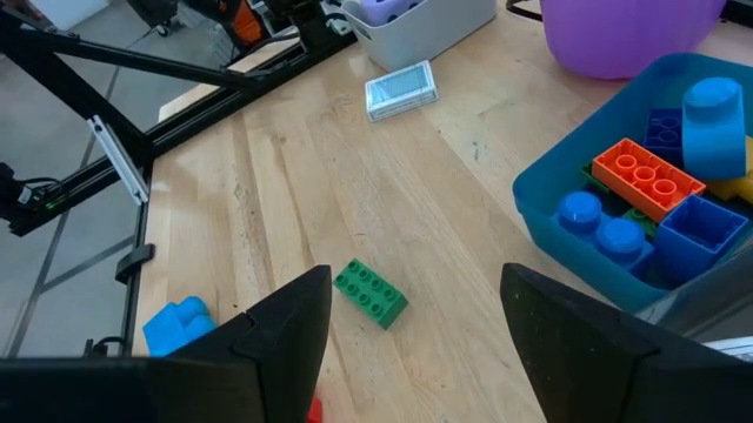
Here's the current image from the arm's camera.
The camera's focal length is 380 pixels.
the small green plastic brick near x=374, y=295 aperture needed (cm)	3.1
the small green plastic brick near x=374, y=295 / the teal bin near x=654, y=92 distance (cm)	28.9
